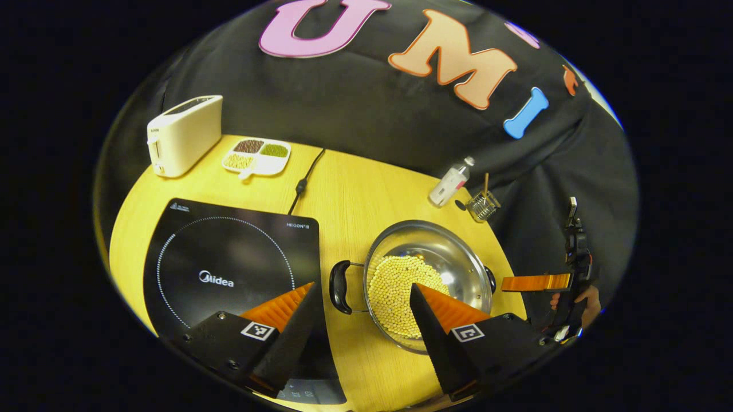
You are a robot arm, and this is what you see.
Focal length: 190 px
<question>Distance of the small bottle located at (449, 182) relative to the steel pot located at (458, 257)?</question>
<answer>Looks like 24.3 centimetres.</answer>
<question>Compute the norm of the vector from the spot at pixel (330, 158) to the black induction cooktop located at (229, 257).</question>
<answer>40.8 centimetres or so.</answer>
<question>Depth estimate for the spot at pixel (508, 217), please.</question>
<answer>It's 81.1 centimetres away.</answer>
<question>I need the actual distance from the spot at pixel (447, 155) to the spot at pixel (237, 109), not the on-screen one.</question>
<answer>Best guess: 69.5 centimetres.</answer>
